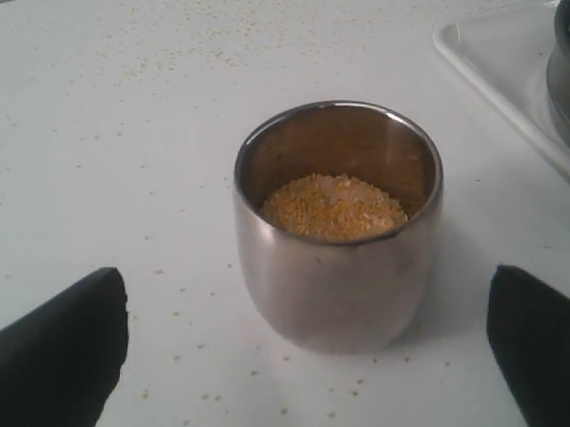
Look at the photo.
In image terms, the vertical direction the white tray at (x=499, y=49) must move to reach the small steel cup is down.
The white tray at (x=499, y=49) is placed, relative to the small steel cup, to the right in this shot.
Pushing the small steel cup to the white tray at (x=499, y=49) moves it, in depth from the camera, farther
